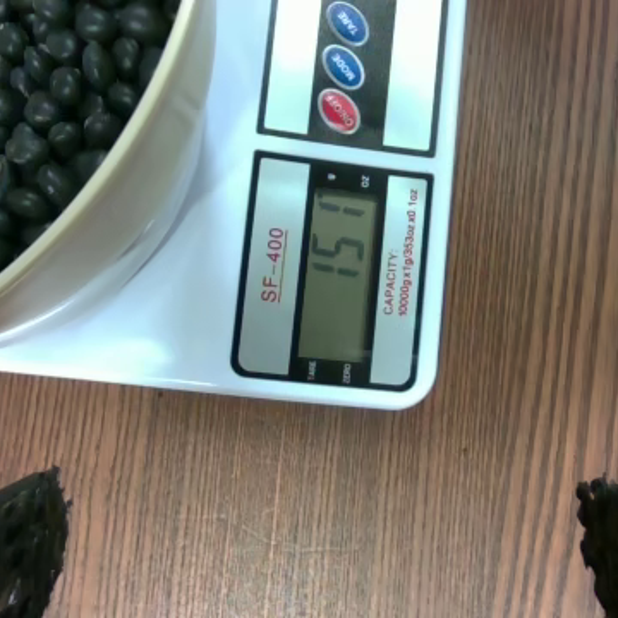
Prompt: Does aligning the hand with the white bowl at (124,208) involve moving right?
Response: No

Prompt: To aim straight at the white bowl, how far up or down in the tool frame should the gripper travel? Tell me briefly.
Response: Jog 1.7 inches up.

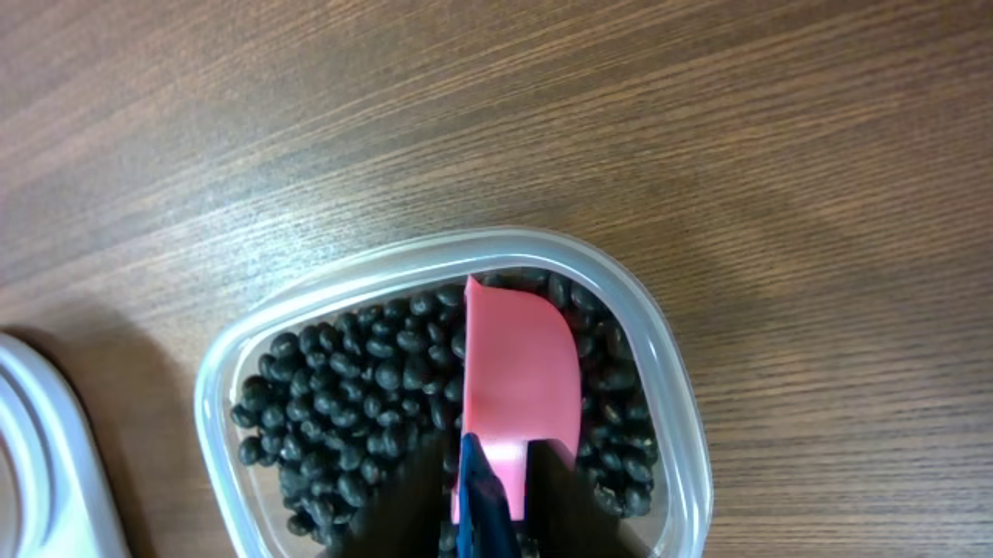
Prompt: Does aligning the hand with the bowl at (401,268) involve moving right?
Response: No

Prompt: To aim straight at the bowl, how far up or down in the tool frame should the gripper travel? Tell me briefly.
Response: Jog 0.5 inches up.

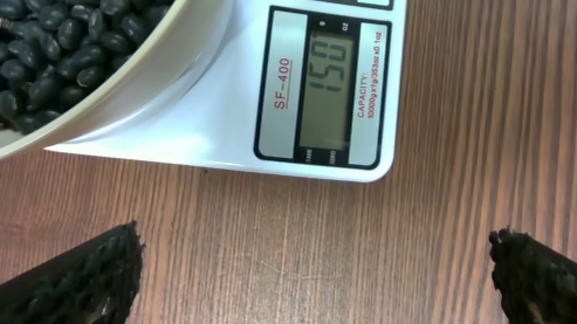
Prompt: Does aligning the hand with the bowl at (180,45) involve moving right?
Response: No

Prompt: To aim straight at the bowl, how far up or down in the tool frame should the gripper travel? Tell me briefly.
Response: Jog 1.7 inches up.

